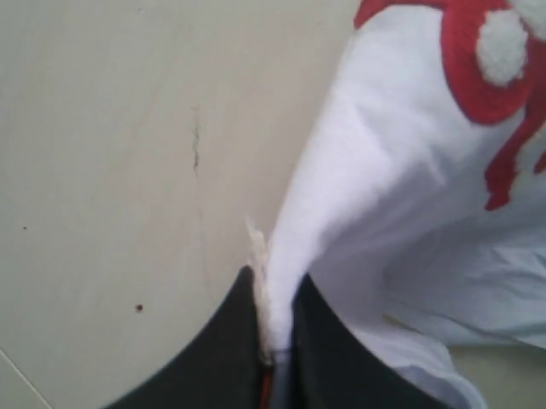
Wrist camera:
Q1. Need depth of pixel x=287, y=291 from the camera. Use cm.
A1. 9.9 centimeters.

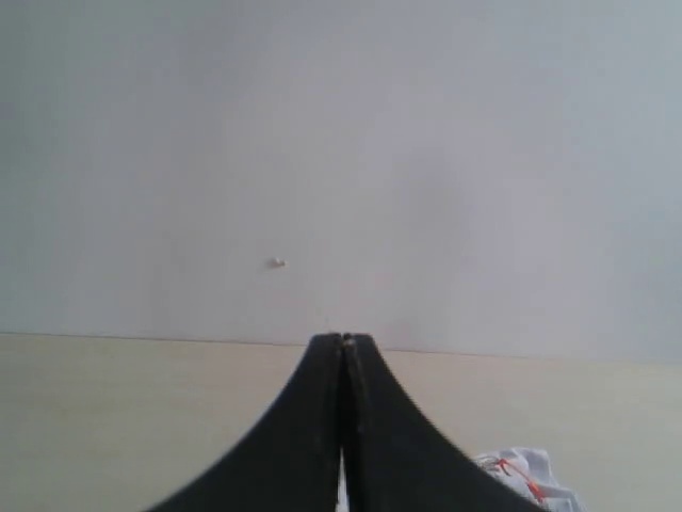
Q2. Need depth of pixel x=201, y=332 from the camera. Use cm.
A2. 70.5 centimeters.

